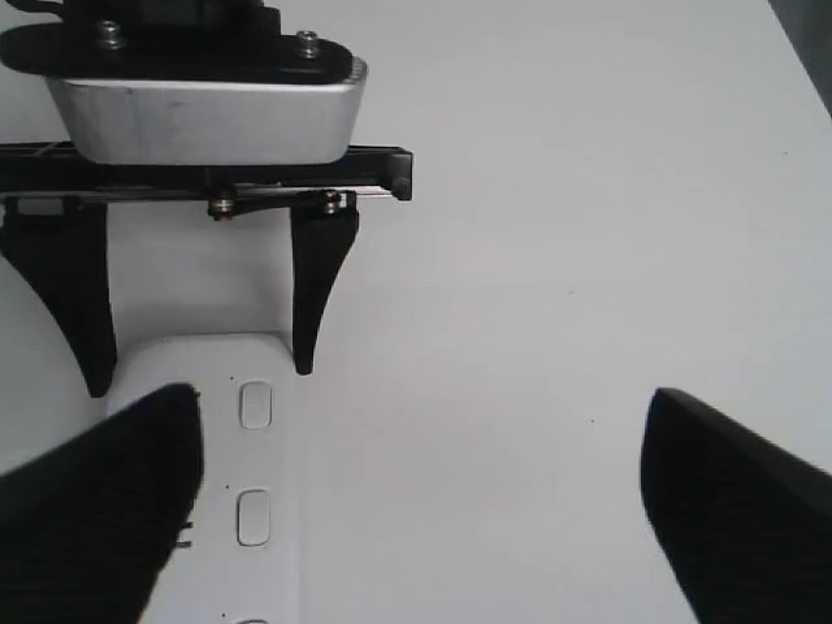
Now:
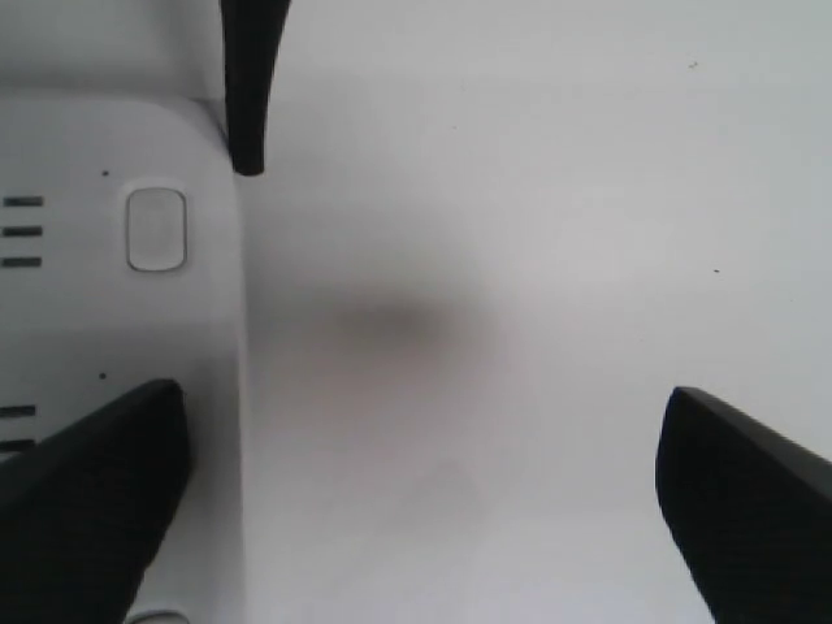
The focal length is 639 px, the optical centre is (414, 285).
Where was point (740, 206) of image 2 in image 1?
[604, 382]
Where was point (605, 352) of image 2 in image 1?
[521, 477]
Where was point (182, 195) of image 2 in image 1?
[270, 386]
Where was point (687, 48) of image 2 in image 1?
[563, 288]
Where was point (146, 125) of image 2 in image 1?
[252, 350]
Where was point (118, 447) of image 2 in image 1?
on the gripper
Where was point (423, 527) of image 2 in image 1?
[406, 593]
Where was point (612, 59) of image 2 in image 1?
[517, 296]
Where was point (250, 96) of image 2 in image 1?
[307, 334]
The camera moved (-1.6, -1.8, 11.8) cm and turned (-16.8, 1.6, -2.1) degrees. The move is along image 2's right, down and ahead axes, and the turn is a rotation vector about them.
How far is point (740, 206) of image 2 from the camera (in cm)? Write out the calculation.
Same point in image 1: (604, 382)
Lens distortion: small
With the camera's turn undone = (604, 382) rotated by (16.8, -1.6, 2.1) degrees = (584, 200)
Disparity in x = 584 − 740 = -156 px
Pixels from centre = 584 − 414 = 170 px
Depth = (focal length × move right − pixels from centre × move ahead) / disparity = (639 × (-1.6) − 170 × 11.8) / (-156) = (-1022.4 − 2006) / (-156) = -3028.4 / (-156) = 19.4 cm
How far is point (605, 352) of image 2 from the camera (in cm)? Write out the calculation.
Same point in image 1: (521, 477)
Lens distortion: small
With the camera's turn undone = (521, 477) rotated by (16.8, -1.6, 2.1) degrees = (495, 287)
Disparity in x = 495 − 605 = -110 px
Pixels from centre = 495 − 414 = 81 px
Depth = (focal length × move right − pixels from centre × move ahead) / disparity = (639 × (-1.6) − 81 × 11.8) / (-110) = (-1022.4 − 955.8) / (-110) = -1978.2 / (-110) = 18.0 cm
